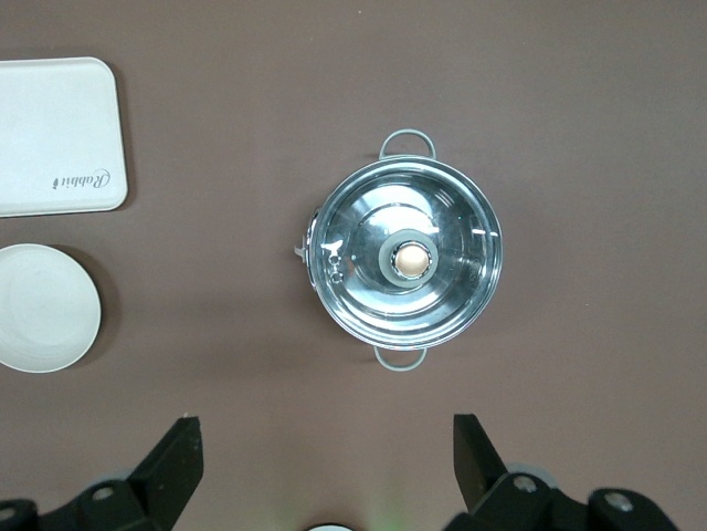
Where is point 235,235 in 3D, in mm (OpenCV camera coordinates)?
(-185, -49, 657)

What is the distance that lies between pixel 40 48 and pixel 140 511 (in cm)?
76.8

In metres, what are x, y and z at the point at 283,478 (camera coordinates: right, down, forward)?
(-0.120, 0.348, 0.701)

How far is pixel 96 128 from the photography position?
2.075ft

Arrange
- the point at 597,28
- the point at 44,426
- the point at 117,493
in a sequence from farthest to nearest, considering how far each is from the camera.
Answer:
the point at 44,426 > the point at 597,28 > the point at 117,493

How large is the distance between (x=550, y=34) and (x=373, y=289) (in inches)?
18.20

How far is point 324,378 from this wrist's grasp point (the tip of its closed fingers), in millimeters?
535

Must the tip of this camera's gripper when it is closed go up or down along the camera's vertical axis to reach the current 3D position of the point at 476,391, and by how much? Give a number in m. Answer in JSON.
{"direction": "down", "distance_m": 0.140}

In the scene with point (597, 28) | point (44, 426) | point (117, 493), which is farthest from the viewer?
point (44, 426)

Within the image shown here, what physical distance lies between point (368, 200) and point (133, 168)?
1.184 ft

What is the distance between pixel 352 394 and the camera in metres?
0.687

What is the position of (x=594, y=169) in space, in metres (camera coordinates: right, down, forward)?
(0.368, -0.150, 0.655)

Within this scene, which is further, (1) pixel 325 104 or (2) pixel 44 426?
(2) pixel 44 426

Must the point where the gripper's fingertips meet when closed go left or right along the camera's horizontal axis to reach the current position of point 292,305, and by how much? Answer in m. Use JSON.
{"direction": "left", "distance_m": 0.089}

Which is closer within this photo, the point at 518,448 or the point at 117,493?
the point at 117,493

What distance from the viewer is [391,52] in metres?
0.632

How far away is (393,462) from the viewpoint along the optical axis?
701 millimetres

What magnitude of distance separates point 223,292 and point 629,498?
63.1 centimetres

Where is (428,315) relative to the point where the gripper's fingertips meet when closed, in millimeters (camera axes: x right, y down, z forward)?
(111, 8, 436)

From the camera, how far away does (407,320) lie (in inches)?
23.80

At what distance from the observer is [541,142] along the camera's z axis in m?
0.649

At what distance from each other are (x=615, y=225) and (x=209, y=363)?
26.63 inches

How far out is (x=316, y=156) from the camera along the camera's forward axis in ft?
2.120

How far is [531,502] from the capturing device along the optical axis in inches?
3.81

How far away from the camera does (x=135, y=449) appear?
27.21 inches

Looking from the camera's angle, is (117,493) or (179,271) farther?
(179,271)

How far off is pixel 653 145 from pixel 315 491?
0.769 metres
